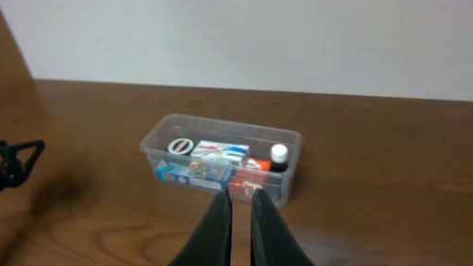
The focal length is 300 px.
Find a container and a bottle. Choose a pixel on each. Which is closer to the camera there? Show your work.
Container: at (178, 126), depth ≈ 71.4 cm
Bottle: at (279, 150), depth ≈ 56.3 cm
Depths: 56.3 < 71.4
Answer: bottle
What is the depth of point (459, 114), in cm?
78.7
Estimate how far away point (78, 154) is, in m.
0.77
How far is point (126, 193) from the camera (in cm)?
64.9
